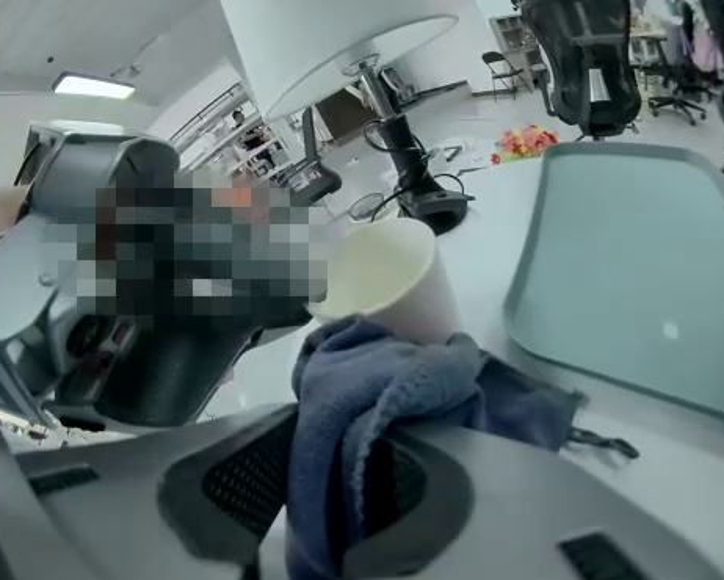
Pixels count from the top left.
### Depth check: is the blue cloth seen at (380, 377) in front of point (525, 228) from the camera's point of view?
yep

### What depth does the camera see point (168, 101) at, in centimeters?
Depth: 228.4 cm.

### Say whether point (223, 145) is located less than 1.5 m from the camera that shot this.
nope

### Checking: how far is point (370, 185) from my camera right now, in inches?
Point (370, 185) sits about 98.8 in away.

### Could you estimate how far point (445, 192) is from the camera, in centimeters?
It's roughly 25.7 cm from the lens.

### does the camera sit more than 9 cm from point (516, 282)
yep

